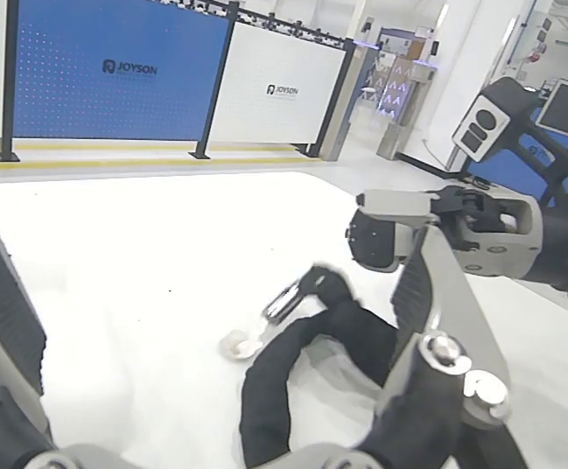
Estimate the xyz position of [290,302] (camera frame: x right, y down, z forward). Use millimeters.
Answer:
(5, 62, 396)

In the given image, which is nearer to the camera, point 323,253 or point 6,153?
point 323,253

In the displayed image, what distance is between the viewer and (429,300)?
10.8 centimetres

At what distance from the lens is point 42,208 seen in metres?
0.426

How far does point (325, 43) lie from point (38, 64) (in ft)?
7.849

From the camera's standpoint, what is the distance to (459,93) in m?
4.451

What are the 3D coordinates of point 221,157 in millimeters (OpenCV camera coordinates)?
(-503, -630, 3411)

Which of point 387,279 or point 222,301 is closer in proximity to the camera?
point 222,301

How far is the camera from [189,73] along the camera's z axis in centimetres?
282.4

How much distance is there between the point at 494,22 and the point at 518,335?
453.6 centimetres

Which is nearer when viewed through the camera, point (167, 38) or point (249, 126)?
point (167, 38)

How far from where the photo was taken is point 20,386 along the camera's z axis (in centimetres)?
7.5

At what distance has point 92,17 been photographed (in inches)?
86.00

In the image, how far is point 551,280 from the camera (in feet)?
1.097

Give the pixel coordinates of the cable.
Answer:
[276,375]

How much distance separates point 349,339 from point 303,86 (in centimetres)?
355.9

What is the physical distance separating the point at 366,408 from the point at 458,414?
27.9 cm

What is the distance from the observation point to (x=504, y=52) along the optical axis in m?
4.162
